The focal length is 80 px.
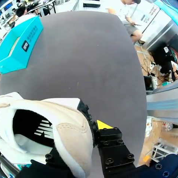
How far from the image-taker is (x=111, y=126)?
29.5 cm

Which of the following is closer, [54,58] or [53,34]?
[54,58]

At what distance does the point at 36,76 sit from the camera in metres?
0.31

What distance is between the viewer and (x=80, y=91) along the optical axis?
315 mm

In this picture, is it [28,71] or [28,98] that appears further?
[28,71]

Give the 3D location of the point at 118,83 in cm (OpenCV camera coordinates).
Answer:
(13.5, -2.5, 33.6)

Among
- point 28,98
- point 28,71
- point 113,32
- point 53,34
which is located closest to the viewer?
point 28,98

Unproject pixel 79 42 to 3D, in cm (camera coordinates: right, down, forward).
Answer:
(-5.2, -25.4, 36.9)

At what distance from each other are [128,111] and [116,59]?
0.26 metres

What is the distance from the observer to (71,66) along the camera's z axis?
335 millimetres

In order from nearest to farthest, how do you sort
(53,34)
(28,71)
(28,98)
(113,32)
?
(28,98) < (28,71) < (53,34) < (113,32)

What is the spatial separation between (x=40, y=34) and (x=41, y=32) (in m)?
0.02

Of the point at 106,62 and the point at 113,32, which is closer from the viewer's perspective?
the point at 106,62

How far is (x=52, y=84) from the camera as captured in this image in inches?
12.23

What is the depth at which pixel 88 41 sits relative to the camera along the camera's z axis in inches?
14.74

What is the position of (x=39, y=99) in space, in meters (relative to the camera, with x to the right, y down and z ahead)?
(-0.219, 0.045, 0.292)

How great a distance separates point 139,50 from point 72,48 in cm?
176.2

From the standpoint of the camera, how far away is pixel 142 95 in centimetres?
33.6

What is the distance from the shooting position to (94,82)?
1.074 ft

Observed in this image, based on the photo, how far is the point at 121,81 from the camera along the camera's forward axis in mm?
340

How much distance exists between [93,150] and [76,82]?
312 mm

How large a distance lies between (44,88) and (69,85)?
0.381 ft

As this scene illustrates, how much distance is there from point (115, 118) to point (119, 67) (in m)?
0.24
